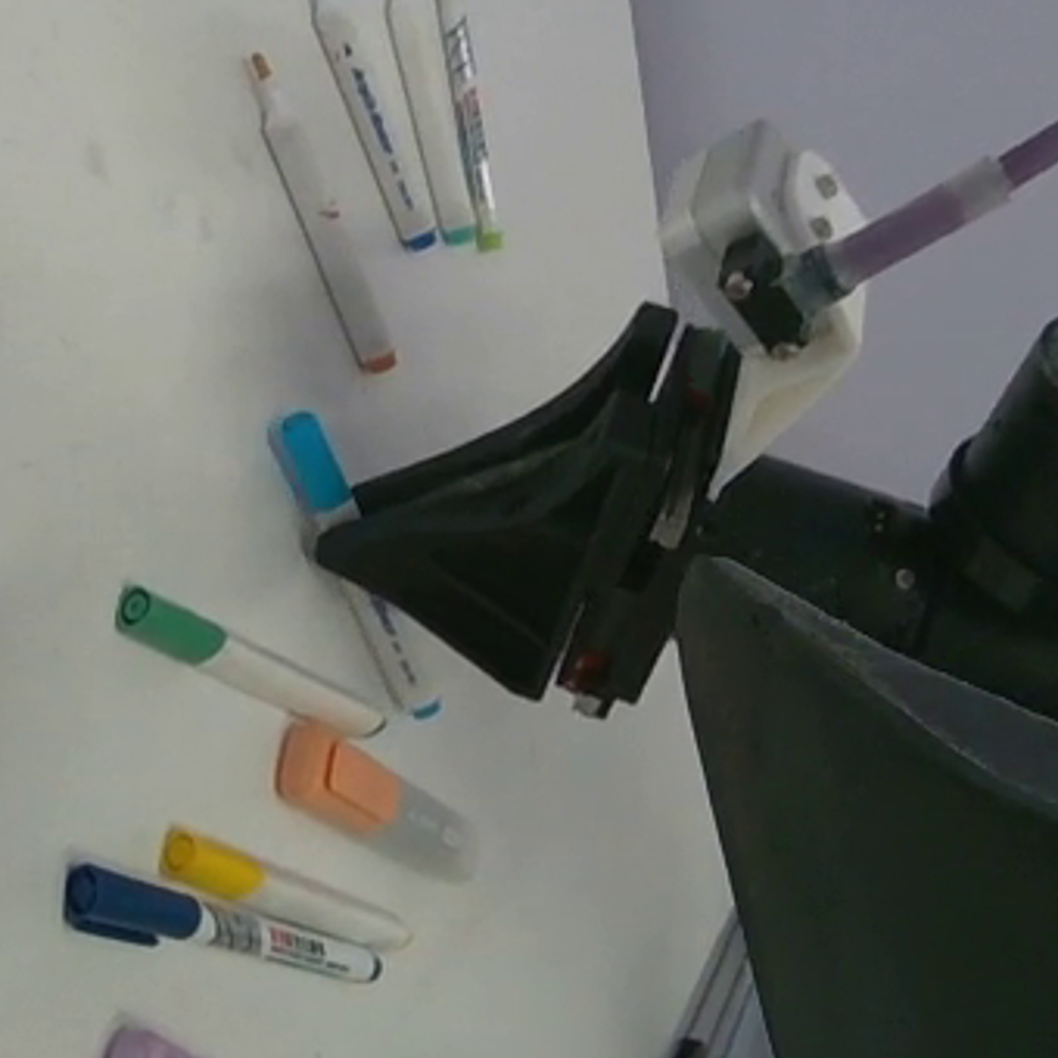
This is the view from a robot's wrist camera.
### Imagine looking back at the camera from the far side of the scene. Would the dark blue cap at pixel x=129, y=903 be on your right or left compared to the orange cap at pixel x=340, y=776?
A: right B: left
A: right

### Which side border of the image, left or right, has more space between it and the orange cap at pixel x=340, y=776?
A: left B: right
B: right

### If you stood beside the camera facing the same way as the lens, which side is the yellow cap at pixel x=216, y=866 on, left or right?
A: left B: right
A: left

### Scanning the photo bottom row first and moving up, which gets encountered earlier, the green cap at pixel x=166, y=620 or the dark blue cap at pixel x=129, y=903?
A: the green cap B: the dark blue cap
B: the dark blue cap

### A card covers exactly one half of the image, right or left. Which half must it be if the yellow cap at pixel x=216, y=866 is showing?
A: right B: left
A: right

